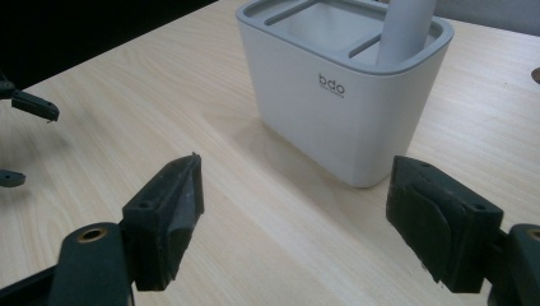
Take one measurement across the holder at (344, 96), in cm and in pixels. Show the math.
Real size ~ 14.3 cm
Edge pixels: (255, 93), (428, 93)
Size in pixels = 428 - 255 = 173 px
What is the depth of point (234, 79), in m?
0.359
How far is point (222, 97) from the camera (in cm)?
33.6
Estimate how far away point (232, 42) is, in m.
0.428
